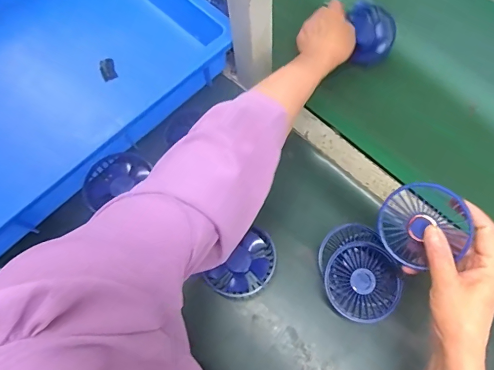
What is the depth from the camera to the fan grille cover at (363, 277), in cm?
45.4
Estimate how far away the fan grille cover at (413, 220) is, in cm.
38.2
